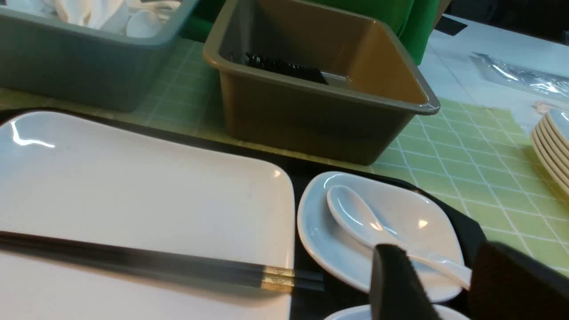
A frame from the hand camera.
Which has the larger distance to the camera, the spot at (297,226) or the spot at (127,90)?
the spot at (127,90)
Estimate, in the real 3D scene, the distance from the spot at (326,259) to the spot at (110,63).
27.1 centimetres
how far between the spot at (254,74) and the spot at (282,234)
14.3 centimetres
Is it the spot at (110,63) or the spot at (282,234) that's farther from the camera?
the spot at (110,63)
In this photo, does the spot at (170,154) lie less than 30 centimetres from the point the shot was taken from?
no
